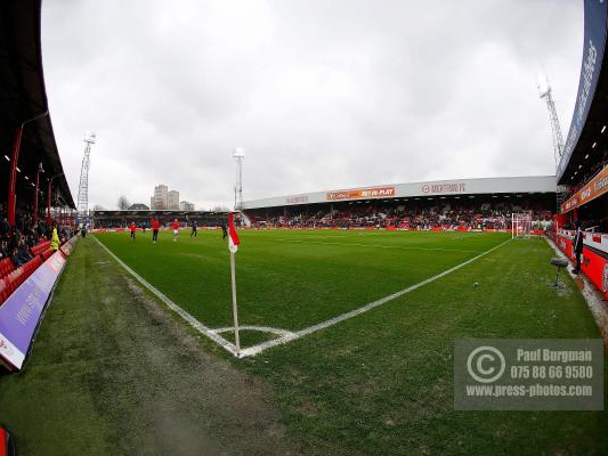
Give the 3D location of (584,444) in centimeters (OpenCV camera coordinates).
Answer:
(233, 179, 271)

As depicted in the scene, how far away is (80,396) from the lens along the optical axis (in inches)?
134

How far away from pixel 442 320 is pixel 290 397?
368cm

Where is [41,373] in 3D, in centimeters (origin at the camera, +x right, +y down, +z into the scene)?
(-329, 183, 391)

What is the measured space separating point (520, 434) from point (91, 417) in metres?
3.94

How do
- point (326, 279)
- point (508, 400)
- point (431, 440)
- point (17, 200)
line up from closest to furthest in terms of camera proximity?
point (431, 440), point (508, 400), point (326, 279), point (17, 200)

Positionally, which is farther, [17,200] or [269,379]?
[17,200]

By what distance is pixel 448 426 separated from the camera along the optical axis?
2905 millimetres

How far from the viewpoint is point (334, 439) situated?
2718mm

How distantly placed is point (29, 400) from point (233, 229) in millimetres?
2950

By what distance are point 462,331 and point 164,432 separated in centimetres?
462

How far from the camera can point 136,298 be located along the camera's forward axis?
7.78 meters

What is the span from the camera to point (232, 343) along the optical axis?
484cm

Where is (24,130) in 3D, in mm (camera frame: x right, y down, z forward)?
(-12778, -4450, 14260)

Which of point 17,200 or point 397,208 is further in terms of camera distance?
point 397,208

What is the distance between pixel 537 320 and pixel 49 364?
7.84m

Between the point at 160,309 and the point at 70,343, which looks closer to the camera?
the point at 70,343

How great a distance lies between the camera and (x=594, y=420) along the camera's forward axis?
307 centimetres

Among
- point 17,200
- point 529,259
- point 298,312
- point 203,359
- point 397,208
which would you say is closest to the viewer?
point 203,359

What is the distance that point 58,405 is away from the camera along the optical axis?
3247 millimetres

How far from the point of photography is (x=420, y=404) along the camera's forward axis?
10.6 feet

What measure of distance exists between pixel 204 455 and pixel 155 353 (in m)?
2.37

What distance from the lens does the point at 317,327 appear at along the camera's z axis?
549 centimetres
